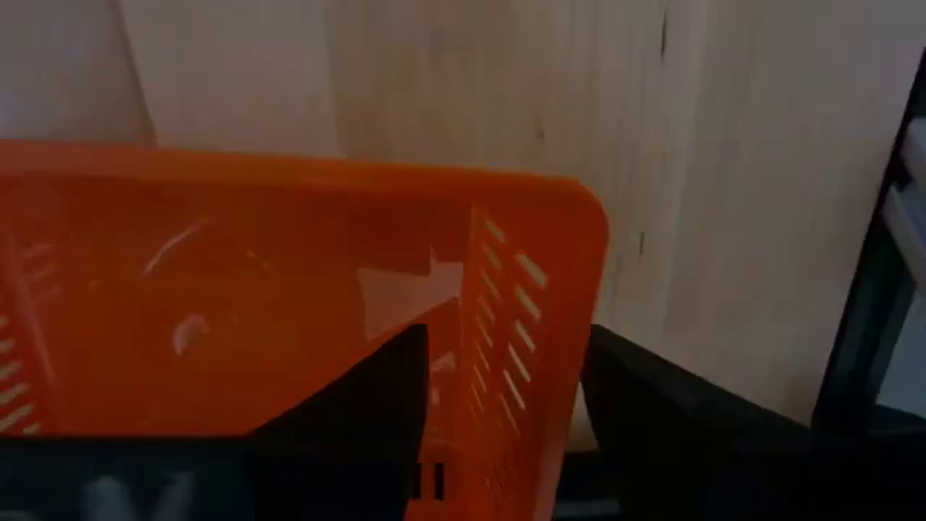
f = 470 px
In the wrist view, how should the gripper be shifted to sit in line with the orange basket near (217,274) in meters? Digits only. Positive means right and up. (-0.082, 0.007)
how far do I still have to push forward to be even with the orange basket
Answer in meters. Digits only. 0.029
